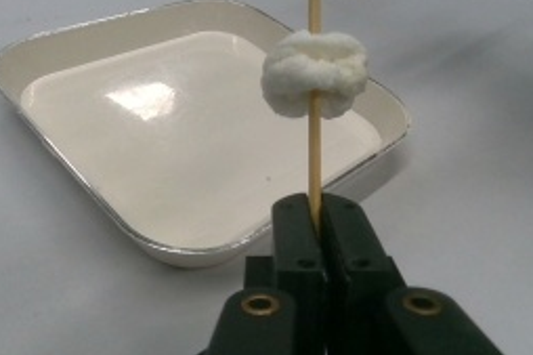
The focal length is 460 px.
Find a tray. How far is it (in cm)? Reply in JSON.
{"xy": [133, 87], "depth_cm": 22.5}
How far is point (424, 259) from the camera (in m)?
0.181
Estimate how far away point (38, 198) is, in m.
0.171
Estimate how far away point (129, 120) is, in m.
0.207
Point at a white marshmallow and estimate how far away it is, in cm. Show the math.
Location: (315, 61)
Opposite edges: (263, 73), (366, 73)
Apparent size = 366 - 263 = 103 px
Real size ~ 2.0 cm
Distance = focal length * real size / apparent size = 460 * 2.0 / 103 = 8.9 cm
